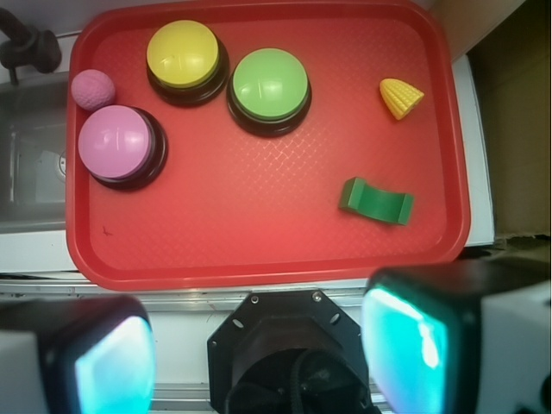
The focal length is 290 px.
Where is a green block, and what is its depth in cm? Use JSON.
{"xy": [375, 200], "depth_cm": 28.7}
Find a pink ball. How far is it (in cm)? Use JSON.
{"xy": [93, 89], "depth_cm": 27.1}
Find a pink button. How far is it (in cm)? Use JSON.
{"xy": [119, 145], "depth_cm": 26.1}
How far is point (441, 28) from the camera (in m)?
0.291
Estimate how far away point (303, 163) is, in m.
0.298
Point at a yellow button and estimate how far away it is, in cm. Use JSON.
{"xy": [183, 56], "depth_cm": 26.7}
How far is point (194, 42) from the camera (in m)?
0.267
